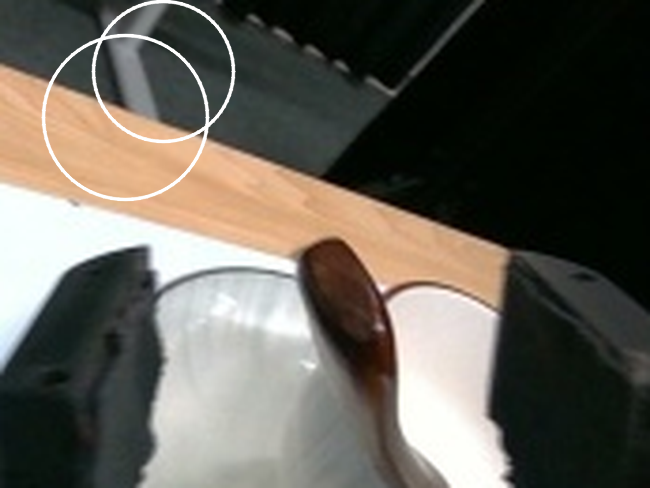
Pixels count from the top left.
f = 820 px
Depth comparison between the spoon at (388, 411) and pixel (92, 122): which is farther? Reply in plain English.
Of the pair the spoon at (388, 411) and pixel (92, 122), the one farther out is pixel (92, 122).
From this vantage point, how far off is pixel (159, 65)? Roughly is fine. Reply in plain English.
Relative to the camera, pixel (159, 65) sits at a depth of 1.9 m.
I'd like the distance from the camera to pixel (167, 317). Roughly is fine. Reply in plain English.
The depth at pixel (167, 317) is 0.2 m.
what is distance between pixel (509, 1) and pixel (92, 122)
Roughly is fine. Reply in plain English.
Pixel (509, 1) and pixel (92, 122) are 1.2 m apart.
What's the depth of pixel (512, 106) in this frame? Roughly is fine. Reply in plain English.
In this image, the depth of pixel (512, 106) is roughly 1.4 m.
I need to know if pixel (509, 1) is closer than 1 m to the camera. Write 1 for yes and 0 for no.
0
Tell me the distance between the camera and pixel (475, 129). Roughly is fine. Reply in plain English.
Pixel (475, 129) lies at roughly 1.4 m from the camera.
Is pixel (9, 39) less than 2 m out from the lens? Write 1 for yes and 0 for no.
1
